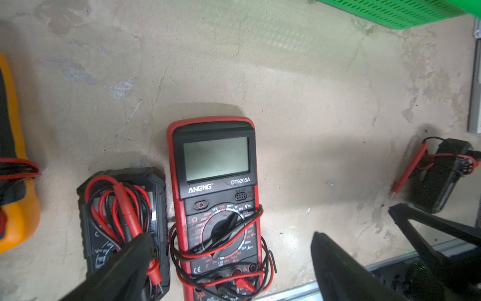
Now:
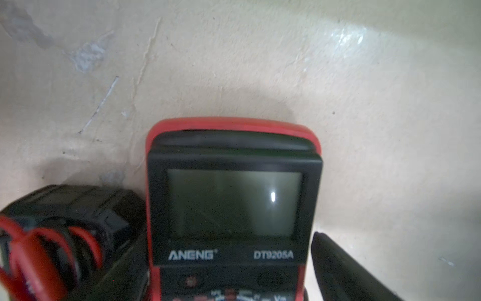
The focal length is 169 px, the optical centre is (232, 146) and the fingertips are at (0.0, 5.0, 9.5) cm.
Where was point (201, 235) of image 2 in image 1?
[203, 176]
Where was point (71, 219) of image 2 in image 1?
[130, 181]
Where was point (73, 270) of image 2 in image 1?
[138, 209]
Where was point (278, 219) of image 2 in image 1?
[240, 163]
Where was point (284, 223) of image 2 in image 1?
[243, 164]
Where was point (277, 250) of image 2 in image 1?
[242, 178]
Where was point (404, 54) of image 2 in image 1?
[289, 80]
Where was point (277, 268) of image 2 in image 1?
[243, 188]
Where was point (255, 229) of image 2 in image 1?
[229, 169]
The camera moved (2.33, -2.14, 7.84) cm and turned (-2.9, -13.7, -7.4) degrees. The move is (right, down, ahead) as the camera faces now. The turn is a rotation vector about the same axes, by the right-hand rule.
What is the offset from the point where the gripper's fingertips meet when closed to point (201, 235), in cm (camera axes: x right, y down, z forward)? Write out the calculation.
Match in image 1: (203, 176)
Lens distortion: small
Without the rotation = (203, 176) rotated by (2.9, 13.7, 7.4) degrees = (241, 166)
Disparity in y = 166 - 235 = -69 px
Pixels from centre = 166 - 146 = 20 px
Depth = (focal length · move down - pixels from centre · move ahead) / disparity = (169 · (-2.14) - 20 · 7.84) / (-69) = (-361.66 - 156.8) / (-69) = -518.46 / (-69) = 7.5 cm
Right of the camera ≈ -1.4 cm
Down from the camera ≈ 3.8 cm
From the fingertips = (right, down, depth) - fingertips = (-1.4, 3.8, 7.5) - (0.0, 5.0, 9.5) = (-1.4, -1.2, -2.0) cm
Between the fingers? no
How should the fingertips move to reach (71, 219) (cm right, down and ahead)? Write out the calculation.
Match in image 1: (130, 181)
Lens distortion: small
Without the rotation = (130, 181) rotated by (2.9, 13.7, 7.4) degrees = (177, 160)
Disparity in x = 177 - 71 = 106 px
Pixels from centre = 177 - 232 = -55 px
Depth = (focal length · move right - pixels from centre · move ahead) / disparity = (169 · 2.33 - (-55) · 7.84) / 106 = (393.77 - (-431.2)) / 106 = 824.97 / 106 = 7.8 cm
Right of the camera ≈ -7.5 cm
Down from the camera ≈ 3.2 cm
From the fingertips = (right, down, depth) - fingertips = (-7.5, 3.2, 7.8) - (0.0, 5.0, 9.5) = (-7.5, -1.8, -1.7) cm
Between the fingers? no
